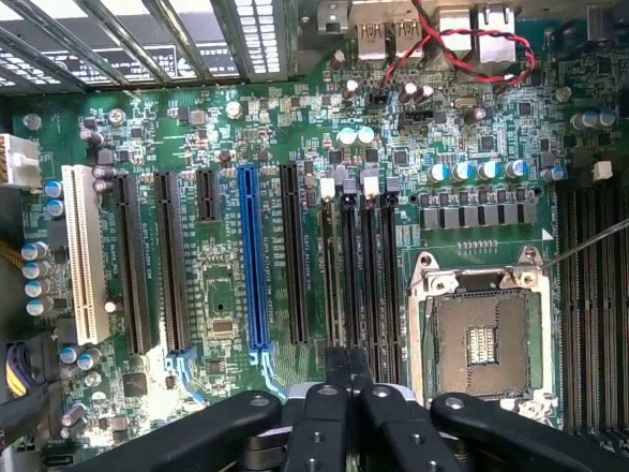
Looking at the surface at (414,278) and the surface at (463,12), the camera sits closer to the surface at (463,12).
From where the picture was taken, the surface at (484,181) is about 22.2 cm away.
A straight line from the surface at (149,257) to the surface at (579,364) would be 23.7 cm long.
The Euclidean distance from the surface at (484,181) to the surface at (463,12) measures 8.2 cm.
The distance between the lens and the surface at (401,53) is 20.2 cm.
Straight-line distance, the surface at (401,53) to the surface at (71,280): 19.9 cm.
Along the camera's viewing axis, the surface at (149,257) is 21.6 cm out.
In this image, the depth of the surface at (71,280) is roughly 21.2 cm.
